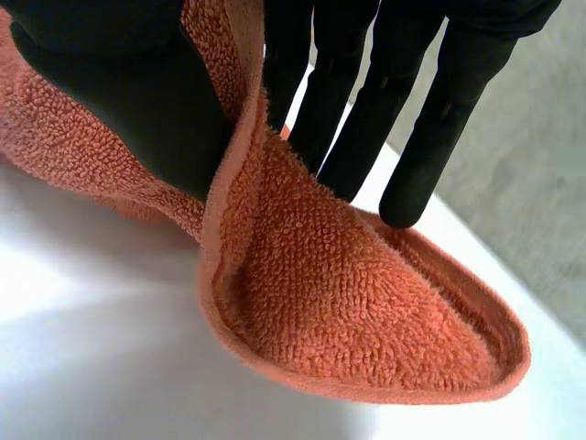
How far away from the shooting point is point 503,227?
2.042 feet

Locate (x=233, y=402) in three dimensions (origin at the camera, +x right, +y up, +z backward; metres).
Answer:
(-0.027, -0.091, -0.175)

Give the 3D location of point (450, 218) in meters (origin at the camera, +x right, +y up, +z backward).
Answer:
(0.279, -0.003, -0.626)

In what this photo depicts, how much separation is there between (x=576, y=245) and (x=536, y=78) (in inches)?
10.84

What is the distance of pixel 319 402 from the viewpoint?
201 millimetres

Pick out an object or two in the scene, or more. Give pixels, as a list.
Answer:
- towel (348,312)

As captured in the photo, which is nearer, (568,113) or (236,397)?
(236,397)

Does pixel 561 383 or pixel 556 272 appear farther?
pixel 556 272

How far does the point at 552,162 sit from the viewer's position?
57.3cm

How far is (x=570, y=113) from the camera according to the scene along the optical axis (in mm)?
557

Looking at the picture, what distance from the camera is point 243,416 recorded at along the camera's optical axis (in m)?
0.172

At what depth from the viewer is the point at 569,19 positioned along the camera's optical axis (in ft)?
1.820

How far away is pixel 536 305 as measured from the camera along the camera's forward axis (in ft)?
1.852

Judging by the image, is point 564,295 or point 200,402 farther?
point 564,295

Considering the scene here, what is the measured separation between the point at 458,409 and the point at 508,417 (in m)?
0.066

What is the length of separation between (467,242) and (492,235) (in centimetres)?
8.2

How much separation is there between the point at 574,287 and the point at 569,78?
1.069ft

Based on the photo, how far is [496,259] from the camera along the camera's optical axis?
62.2 cm
